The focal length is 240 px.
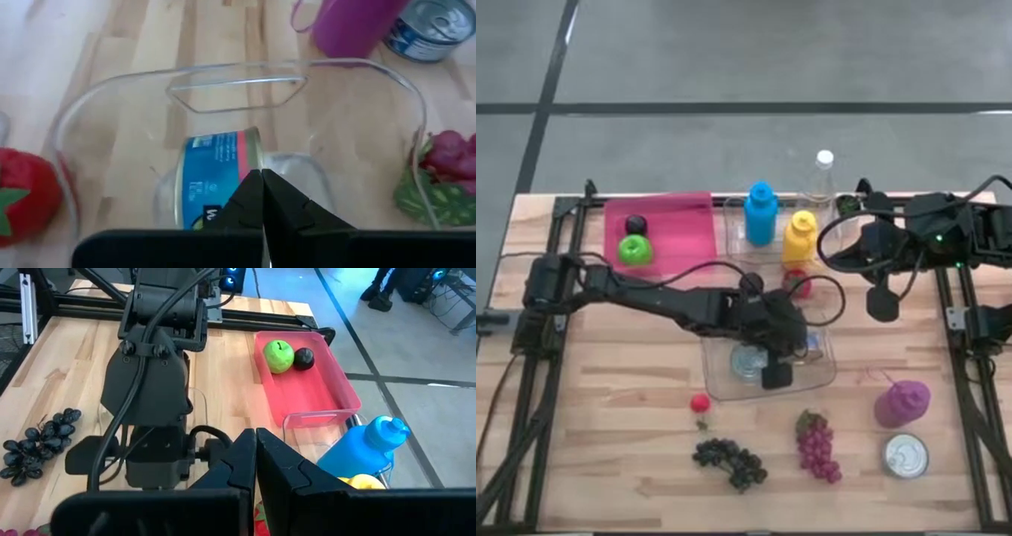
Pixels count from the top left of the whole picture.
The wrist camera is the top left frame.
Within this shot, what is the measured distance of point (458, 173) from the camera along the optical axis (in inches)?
6.76

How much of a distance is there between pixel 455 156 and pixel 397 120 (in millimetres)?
66

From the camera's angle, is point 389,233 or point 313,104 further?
point 313,104

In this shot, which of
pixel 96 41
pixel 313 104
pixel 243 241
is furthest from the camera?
pixel 96 41

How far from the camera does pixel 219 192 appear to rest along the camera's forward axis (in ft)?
0.366

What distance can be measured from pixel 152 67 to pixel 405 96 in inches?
10.35

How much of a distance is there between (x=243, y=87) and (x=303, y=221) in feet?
0.637

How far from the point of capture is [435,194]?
0.158 m

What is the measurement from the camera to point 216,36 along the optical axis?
0.884 ft

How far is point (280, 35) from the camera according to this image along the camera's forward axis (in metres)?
0.274

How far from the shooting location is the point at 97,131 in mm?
216

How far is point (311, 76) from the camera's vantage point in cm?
25.2

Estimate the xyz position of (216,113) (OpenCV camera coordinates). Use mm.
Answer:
(-22, -22, 229)

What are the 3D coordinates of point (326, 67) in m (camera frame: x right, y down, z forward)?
(0.093, -0.074, 0.258)

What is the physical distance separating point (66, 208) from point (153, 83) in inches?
5.15

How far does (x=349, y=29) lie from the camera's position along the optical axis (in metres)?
0.225

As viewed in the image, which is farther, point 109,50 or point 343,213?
point 109,50
